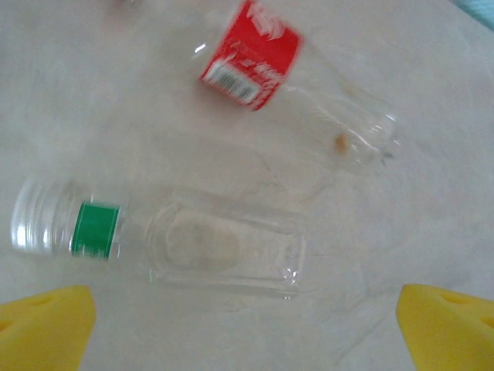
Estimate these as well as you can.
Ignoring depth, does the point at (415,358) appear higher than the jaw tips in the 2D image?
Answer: no
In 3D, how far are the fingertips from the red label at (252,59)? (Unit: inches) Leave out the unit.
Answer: 5.7
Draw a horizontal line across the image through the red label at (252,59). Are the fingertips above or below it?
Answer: below
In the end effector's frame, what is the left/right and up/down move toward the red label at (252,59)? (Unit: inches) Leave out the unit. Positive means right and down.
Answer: [0.2, -2.4]
